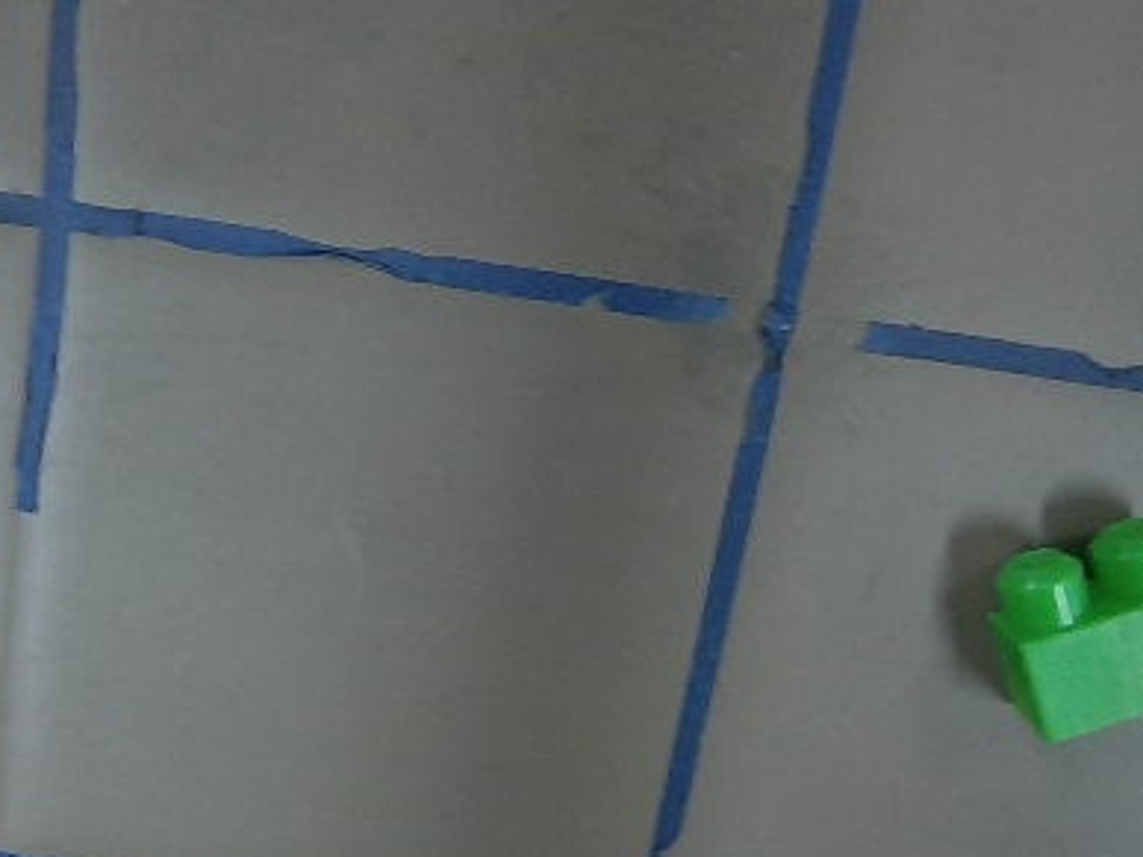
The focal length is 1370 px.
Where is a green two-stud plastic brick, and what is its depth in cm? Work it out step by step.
Pixel: (1112, 646)
Opposite edges: (1088, 572), (1134, 718)
Span in pixels = √((1134 - 1088)² + (718 - 572)²) = 153 px
Physical span ≈ 4.9 cm
Distance = focal length · physical span / span in pixels = 1370 · 4.9 / 153 = 43.9 cm
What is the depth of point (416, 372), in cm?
44.9
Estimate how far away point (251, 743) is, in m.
0.484
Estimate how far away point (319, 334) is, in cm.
44.6
